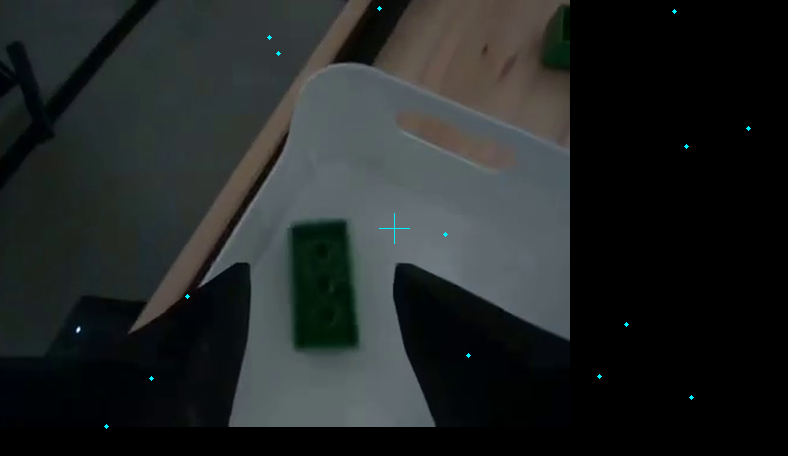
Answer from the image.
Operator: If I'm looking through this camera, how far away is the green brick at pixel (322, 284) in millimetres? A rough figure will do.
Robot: 185
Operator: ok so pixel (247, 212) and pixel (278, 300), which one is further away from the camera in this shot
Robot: pixel (278, 300)
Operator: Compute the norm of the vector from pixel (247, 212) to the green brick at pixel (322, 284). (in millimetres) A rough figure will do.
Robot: 50
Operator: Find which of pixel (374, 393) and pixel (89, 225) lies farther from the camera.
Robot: pixel (89, 225)
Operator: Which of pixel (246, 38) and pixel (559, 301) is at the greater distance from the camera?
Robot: pixel (246, 38)
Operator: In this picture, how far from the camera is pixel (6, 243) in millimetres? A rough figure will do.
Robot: 1164
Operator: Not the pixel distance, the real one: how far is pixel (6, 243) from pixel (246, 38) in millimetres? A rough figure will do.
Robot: 1006
